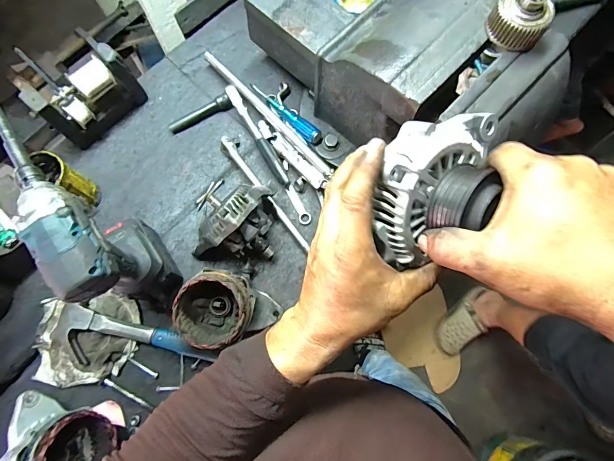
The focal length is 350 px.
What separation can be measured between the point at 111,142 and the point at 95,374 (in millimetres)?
417

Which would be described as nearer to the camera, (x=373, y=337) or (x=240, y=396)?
(x=240, y=396)

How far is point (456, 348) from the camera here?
1.266 meters

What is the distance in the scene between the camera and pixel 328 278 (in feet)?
0.921

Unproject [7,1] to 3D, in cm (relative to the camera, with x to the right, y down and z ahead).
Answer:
(-131.7, -100.4, 150.7)

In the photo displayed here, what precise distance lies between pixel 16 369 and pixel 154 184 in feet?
1.243

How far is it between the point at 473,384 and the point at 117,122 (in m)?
1.419

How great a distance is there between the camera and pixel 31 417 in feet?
1.584

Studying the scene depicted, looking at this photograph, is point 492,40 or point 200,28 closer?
point 492,40

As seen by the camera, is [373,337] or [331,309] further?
[373,337]

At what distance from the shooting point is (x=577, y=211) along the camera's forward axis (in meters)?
0.199

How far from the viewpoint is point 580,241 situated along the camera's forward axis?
197 mm

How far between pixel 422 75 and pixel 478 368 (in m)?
1.259

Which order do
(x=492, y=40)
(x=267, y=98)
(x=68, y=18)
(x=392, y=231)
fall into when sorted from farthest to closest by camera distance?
(x=68, y=18), (x=267, y=98), (x=492, y=40), (x=392, y=231)

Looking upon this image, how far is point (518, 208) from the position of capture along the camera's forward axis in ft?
0.719

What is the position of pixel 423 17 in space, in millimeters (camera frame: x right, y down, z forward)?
(148, -271, 448)

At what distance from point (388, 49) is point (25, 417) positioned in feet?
2.300

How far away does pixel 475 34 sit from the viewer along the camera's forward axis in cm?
42.2

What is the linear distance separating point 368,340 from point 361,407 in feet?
3.177

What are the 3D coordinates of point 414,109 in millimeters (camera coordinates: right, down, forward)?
(125, -141, 409)

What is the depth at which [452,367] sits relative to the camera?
4.204 feet

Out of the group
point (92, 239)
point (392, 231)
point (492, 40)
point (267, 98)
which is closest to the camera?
point (392, 231)

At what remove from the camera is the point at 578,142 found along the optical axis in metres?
1.325
